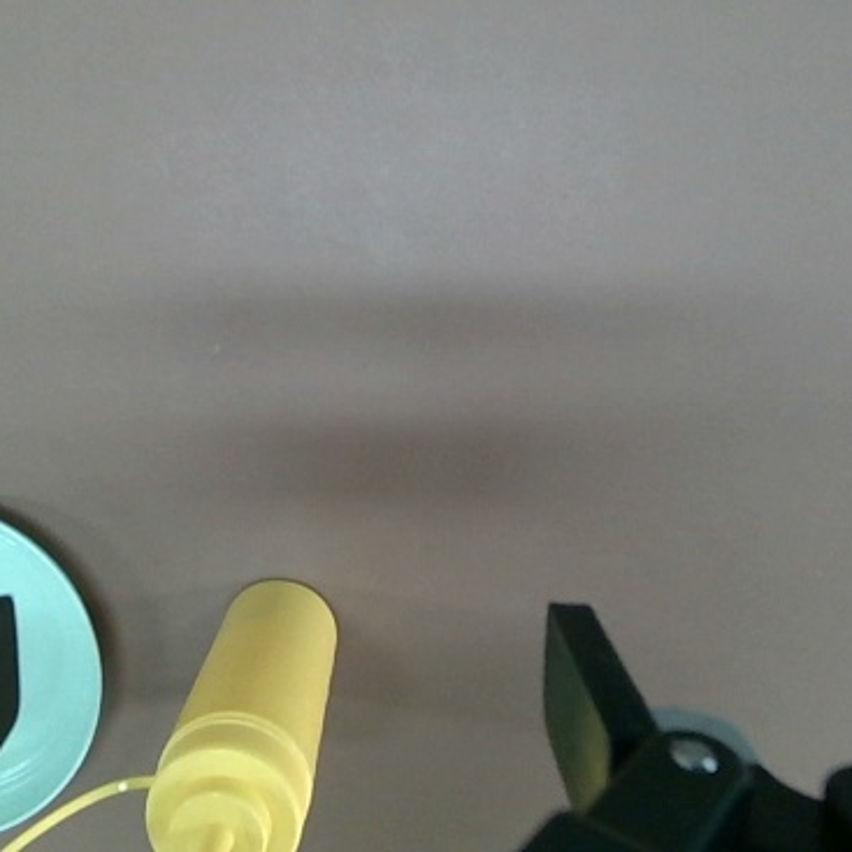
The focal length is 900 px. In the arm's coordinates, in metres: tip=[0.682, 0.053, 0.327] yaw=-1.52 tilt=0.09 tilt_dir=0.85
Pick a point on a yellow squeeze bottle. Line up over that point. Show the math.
Yellow squeeze bottle: at (233, 788)
Spot straight below the gripper: (361, 373)
Error right in the image ≈ -0.044 m
Error up in the image ≈ -0.136 m
Image right, in the arm's axes = (cos(yaw), sin(yaw)) = (cos(-1.52), sin(-1.52)) = (0.051, -0.999)
Image up, in the arm's axes = (-sin(yaw), cos(yaw)) = (0.999, 0.051)
Move = error right × image right + error up × image up = -0.044 × (0.051, -0.999) + (-0.136) × (0.999, 0.051) = (-0.138, 0.037) m
New position = tip + move = (0.682, 0.053) + (-0.138, 0.037) = (0.544, 0.090) m
Length of the move = √((-0.138)² + 0.037²) = 0.143 m
Lined up already (within 0.02 m)? 0.143 ≥ 0.02, so no
